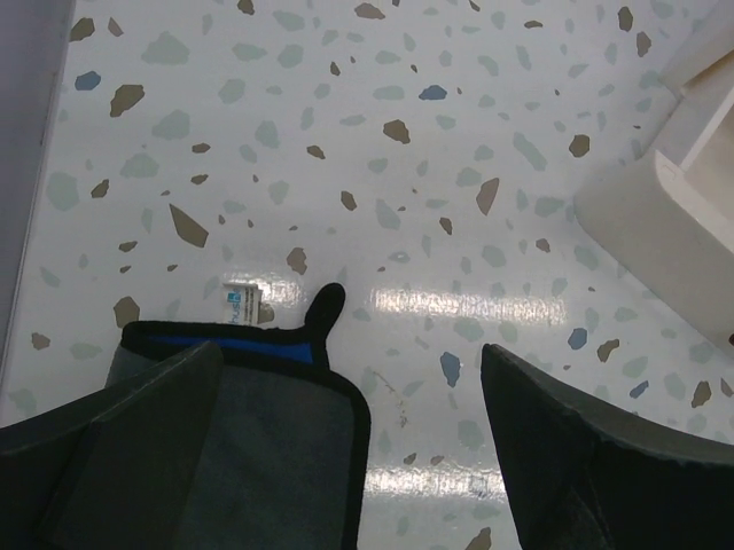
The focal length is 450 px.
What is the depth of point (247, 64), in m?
0.290
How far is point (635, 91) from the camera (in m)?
0.325
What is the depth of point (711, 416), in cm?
29.8
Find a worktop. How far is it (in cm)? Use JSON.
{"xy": [482, 304], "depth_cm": 28.8}
